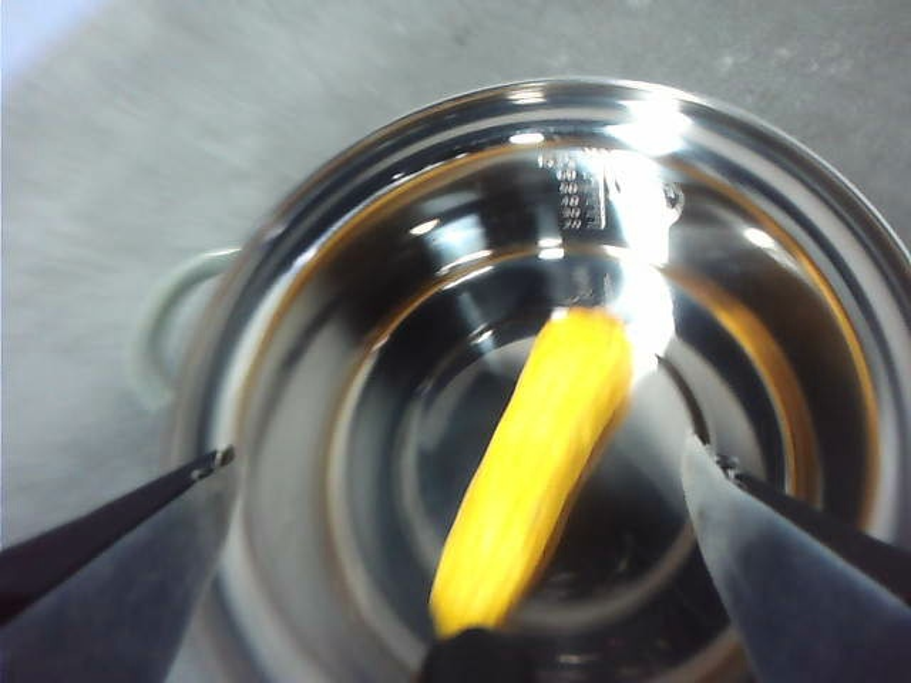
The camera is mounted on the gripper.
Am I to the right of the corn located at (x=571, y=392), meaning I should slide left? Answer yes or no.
No

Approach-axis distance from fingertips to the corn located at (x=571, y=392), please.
94 mm

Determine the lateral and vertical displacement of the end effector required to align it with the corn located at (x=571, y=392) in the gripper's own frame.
Right by 38 mm; down by 29 mm

